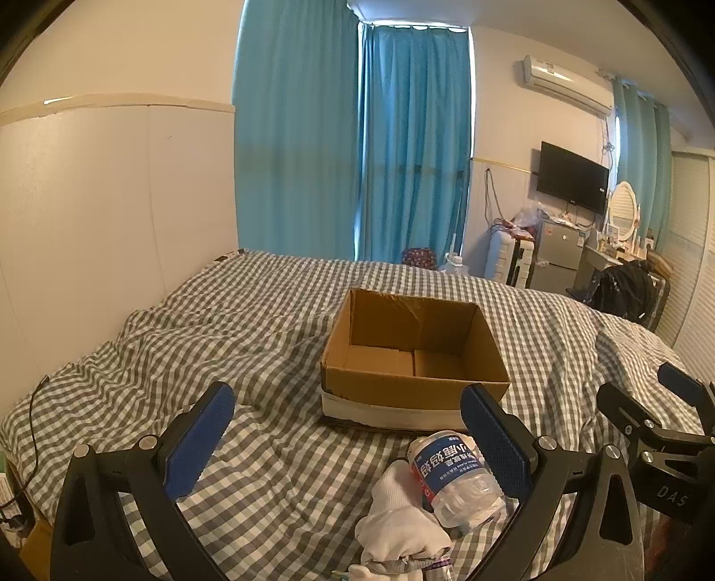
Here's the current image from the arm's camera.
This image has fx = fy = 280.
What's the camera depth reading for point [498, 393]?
I'd estimate 0.259 m.

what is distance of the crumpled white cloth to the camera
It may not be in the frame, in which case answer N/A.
Approximately 0.175 m.

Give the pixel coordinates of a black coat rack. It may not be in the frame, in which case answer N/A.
N/A

